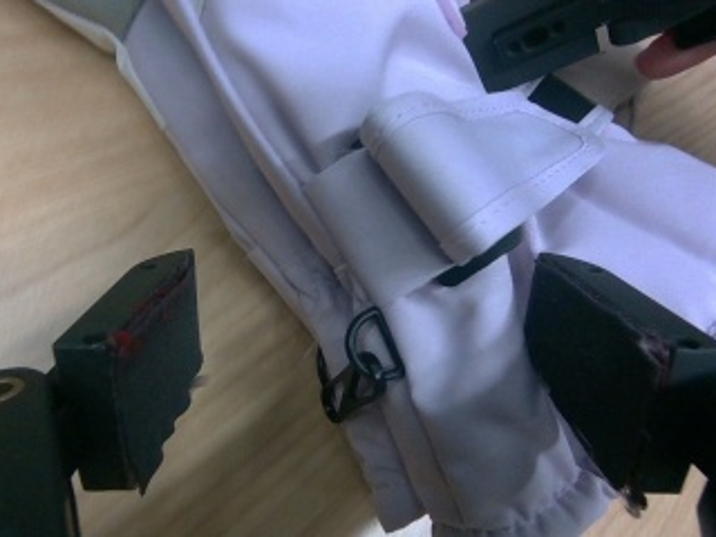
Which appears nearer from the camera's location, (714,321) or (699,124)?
(714,321)

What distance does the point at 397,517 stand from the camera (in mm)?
97

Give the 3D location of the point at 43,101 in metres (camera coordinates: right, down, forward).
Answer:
(-0.088, -0.047, 0.128)

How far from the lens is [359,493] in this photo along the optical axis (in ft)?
0.382

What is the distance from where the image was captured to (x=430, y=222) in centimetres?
7.9

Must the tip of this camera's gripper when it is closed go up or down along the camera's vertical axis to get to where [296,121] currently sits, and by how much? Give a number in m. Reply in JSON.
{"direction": "up", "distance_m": 0.036}

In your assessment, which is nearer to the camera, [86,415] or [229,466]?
[86,415]

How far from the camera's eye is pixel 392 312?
0.284 ft

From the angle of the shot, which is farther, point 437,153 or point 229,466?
point 229,466

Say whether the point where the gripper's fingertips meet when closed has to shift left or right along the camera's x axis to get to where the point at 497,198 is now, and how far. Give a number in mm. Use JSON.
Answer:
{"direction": "right", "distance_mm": 22}

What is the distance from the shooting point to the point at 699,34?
17.2 cm

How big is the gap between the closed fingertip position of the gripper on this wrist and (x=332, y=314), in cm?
1.4

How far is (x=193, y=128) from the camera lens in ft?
0.367

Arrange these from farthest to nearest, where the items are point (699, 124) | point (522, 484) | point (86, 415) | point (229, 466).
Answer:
point (699, 124) → point (229, 466) → point (522, 484) → point (86, 415)

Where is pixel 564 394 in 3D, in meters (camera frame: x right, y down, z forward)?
(0.035, 0.022, 0.086)

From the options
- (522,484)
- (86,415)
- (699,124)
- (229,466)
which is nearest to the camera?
(86,415)

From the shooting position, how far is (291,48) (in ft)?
0.305

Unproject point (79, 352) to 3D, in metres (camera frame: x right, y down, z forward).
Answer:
(-0.037, 0.011, 0.061)

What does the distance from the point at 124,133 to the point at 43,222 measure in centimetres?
3.4

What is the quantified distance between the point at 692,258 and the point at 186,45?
0.422 feet

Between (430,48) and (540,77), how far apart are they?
0.026 m

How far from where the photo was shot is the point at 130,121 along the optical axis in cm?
13.5

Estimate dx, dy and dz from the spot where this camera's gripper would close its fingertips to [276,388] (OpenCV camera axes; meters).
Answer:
(-0.021, 0.022, 0.006)

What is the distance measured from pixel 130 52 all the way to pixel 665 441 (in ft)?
0.431

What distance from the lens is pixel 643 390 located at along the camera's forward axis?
0.226 feet

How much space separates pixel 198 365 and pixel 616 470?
0.080 metres

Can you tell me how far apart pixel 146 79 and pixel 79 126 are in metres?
0.030
